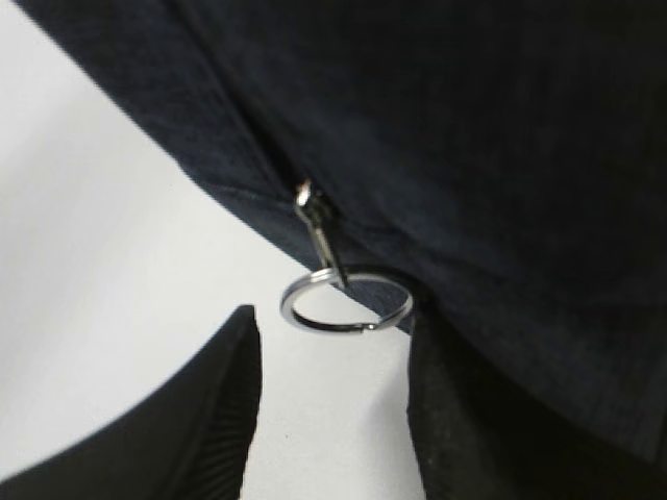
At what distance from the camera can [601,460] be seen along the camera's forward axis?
62 mm

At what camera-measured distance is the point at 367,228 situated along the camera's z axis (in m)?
0.085

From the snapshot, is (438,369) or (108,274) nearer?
(438,369)

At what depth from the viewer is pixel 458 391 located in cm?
8.2

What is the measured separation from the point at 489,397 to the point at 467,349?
1.6 centimetres

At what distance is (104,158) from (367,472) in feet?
0.751

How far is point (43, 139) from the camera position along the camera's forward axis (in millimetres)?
337

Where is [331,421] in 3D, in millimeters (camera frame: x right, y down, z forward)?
(-1, 60, 163)

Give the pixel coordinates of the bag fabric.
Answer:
(468, 124)

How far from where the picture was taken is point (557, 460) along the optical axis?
6.2 centimetres

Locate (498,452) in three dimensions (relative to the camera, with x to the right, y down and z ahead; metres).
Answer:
(0.020, 0.028, 0.065)

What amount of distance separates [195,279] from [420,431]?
13.7 centimetres

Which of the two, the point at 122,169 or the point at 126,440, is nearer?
the point at 126,440

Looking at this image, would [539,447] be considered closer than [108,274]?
Yes

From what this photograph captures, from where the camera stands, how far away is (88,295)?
244mm

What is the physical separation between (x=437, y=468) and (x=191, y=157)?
0.237 feet

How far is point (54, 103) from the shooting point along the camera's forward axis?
13.92 inches

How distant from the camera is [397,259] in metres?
0.092
